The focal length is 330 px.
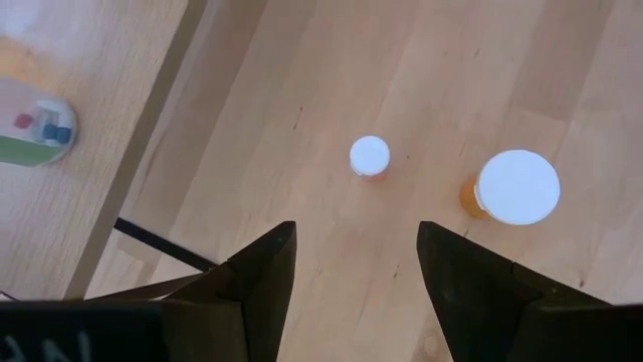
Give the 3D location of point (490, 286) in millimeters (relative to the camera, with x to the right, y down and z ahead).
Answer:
(34, 21, 66)

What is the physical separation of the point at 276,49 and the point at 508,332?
0.305 metres

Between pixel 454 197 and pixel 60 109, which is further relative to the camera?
pixel 454 197

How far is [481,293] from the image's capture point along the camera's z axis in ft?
0.229

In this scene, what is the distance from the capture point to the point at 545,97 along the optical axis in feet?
0.871

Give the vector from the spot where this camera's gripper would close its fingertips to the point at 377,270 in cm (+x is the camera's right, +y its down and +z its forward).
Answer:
(3.3, 5.2, 15.8)

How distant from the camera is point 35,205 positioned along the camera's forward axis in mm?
154

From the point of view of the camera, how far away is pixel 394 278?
0.265 meters

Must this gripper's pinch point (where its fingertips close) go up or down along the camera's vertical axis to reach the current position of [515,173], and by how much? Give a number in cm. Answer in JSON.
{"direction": "up", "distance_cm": 2.6}

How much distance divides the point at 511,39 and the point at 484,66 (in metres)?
0.033

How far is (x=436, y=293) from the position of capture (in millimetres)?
92

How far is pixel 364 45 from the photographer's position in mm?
296

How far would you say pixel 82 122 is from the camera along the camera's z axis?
0.511 feet

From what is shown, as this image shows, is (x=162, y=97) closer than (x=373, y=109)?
Yes

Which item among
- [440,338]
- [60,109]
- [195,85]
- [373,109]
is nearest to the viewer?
[60,109]

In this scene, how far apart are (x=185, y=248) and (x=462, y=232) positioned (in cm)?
24.2

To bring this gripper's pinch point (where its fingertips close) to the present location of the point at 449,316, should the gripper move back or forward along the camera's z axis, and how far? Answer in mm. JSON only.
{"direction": "back", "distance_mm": 24}

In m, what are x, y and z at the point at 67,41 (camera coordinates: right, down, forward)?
(-0.130, -0.072, 0.163)

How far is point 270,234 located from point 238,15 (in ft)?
0.981

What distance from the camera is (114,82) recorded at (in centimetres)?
15.6

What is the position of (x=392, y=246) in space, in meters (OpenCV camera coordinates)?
(0.056, 0.051, 0.269)

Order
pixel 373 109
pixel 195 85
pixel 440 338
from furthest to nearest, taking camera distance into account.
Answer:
pixel 195 85 > pixel 373 109 > pixel 440 338

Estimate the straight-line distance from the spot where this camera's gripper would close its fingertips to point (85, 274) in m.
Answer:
0.133

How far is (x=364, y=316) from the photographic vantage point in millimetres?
265

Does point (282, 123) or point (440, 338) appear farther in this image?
point (282, 123)

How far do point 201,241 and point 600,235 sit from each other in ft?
1.071

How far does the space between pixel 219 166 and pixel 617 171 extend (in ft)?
1.080
